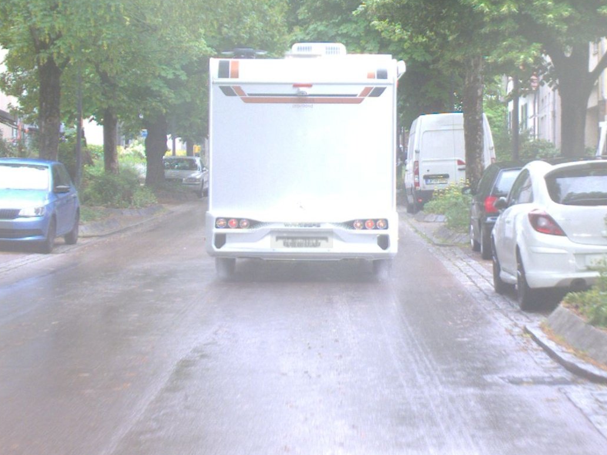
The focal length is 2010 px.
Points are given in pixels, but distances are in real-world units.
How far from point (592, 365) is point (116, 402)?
3.57 metres

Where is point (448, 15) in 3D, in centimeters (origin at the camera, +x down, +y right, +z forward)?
(-342, 235, 3255)

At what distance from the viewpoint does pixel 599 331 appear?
598 inches

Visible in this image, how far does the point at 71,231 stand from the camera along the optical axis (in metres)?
32.2

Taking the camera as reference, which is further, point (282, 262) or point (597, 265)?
point (282, 262)

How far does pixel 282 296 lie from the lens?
23.0 metres

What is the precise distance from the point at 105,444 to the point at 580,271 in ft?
30.4

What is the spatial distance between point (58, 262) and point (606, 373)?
15.2 m

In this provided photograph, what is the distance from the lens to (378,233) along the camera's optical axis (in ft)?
75.2

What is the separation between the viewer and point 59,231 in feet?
104

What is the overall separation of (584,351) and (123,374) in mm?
3546

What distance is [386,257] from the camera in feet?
75.5

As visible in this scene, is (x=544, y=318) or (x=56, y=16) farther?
(x=56, y=16)

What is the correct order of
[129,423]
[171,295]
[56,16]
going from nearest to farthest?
[129,423]
[171,295]
[56,16]

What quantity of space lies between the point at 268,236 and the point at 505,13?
351 inches

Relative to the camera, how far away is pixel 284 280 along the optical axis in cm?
2340

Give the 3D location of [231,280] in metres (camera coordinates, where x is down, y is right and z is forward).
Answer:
(0.62, -0.83, 23.50)

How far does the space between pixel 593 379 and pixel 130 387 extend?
10.4ft

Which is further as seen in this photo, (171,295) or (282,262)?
(282,262)

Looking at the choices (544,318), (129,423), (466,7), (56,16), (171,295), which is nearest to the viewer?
(129,423)

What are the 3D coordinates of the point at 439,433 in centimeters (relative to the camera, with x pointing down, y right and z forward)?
(112, 74, 1101)

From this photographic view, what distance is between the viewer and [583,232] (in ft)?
62.6

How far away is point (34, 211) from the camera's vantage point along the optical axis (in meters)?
31.6
